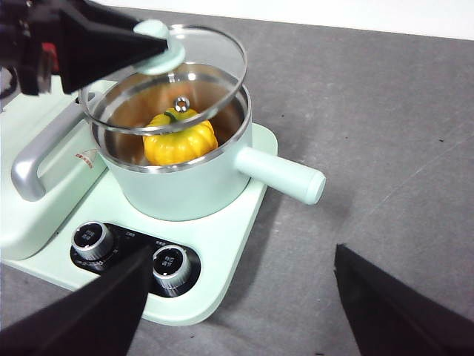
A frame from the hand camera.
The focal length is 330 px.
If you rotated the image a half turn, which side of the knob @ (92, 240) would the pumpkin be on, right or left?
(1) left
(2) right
(1)
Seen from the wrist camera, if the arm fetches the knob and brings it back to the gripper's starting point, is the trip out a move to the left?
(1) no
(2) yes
(2)
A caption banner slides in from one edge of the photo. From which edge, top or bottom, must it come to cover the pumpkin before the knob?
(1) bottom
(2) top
(2)
